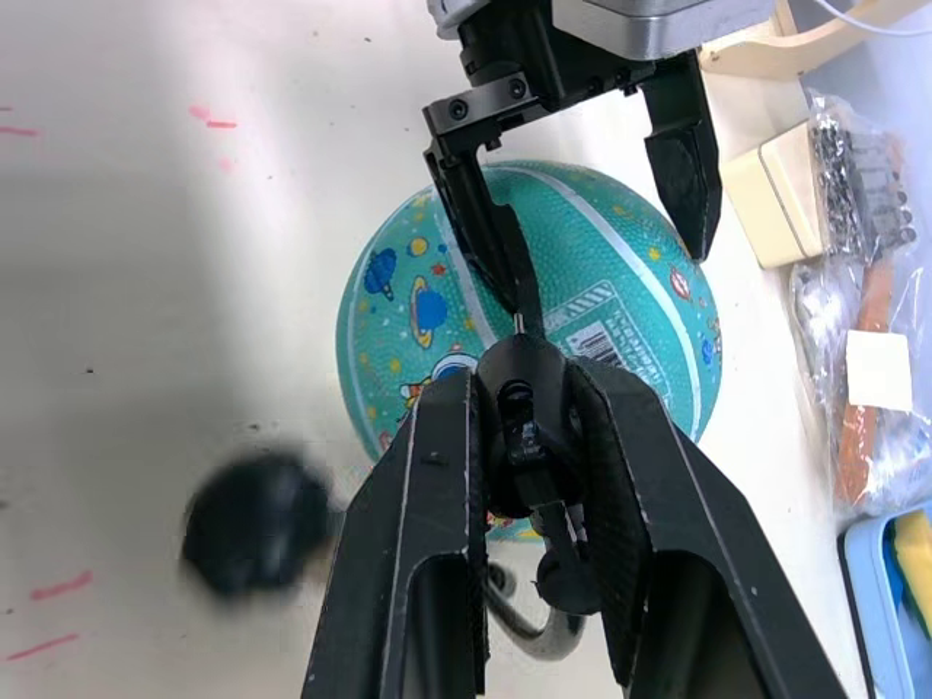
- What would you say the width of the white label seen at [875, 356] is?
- Probably around 48 mm.
